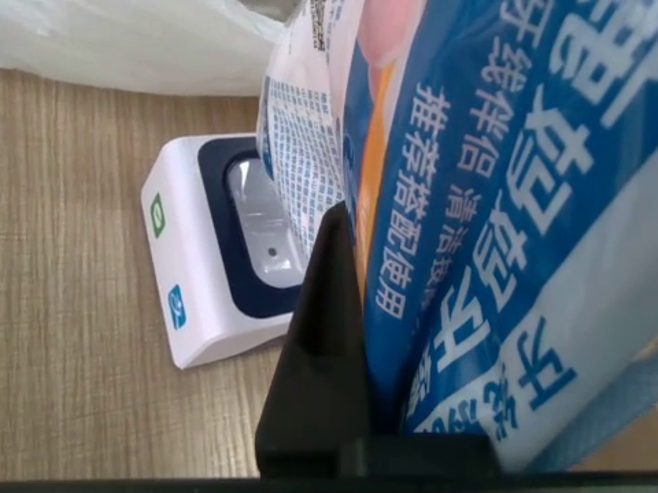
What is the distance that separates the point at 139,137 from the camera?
25.0 cm

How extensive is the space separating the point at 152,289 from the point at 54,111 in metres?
0.11

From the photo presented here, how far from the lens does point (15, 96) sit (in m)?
0.23

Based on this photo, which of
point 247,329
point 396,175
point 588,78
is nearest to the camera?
point 588,78

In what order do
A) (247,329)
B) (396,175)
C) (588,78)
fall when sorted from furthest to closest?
(247,329) → (396,175) → (588,78)

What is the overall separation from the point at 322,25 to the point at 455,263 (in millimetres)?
68

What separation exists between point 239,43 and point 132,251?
0.12 meters

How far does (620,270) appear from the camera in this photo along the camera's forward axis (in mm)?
48

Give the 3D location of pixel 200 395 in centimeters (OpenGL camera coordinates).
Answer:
(-6.1, -7.1, -21.3)

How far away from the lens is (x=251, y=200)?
19.9cm

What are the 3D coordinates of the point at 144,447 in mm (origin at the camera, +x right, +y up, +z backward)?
(-80, -87, -193)

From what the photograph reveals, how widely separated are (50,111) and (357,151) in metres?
0.22

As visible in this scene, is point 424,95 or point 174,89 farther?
point 174,89

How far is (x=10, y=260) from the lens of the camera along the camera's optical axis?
7.70 inches

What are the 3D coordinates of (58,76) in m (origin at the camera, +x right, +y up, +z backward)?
(-0.144, 0.091, -0.236)

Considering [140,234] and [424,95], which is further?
[140,234]

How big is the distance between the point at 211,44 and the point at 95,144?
0.08 meters

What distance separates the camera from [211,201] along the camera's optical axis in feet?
0.63

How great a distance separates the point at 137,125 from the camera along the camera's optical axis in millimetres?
254

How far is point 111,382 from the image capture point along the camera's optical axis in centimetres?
19.6

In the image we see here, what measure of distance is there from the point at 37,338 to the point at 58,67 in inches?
5.53

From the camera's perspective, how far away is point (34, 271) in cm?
19.9

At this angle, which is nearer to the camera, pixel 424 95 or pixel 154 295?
pixel 424 95
